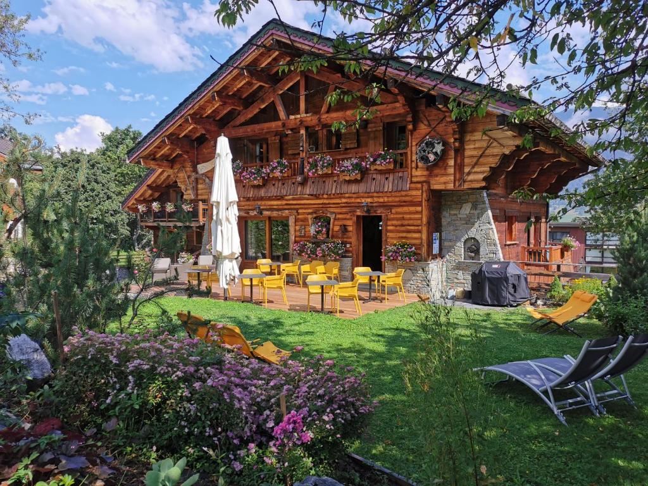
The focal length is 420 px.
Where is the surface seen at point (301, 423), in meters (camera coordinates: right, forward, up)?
(-0.15, 2.87, -1.23)

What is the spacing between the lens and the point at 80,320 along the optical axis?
4258 mm

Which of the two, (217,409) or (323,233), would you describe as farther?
(323,233)

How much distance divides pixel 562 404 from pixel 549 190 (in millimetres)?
12970

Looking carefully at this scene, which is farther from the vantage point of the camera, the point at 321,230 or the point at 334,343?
the point at 321,230

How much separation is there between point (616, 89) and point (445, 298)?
97.5 inches

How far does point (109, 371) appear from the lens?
11.4ft

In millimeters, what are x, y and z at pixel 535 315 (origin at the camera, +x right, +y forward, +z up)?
(3930, 7852, -1349)

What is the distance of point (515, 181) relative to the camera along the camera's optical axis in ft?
42.3

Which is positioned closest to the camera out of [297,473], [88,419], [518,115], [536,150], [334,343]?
[297,473]

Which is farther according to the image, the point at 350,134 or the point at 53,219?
the point at 350,134

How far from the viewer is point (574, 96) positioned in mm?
3912

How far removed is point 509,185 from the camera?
42.2ft

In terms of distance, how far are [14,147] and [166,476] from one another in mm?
4408

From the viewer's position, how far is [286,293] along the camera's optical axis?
12.4m

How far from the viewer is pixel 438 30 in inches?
136

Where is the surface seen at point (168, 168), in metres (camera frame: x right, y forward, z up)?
(-6.26, 16.92, 2.98)

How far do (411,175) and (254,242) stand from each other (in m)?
6.78

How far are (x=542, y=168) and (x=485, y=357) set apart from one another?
9047 mm

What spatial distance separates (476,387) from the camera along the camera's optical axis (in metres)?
2.36

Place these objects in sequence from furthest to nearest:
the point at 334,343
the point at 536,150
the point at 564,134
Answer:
1. the point at 536,150
2. the point at 334,343
3. the point at 564,134

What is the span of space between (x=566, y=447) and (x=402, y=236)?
900 cm

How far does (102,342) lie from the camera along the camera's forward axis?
3600 mm
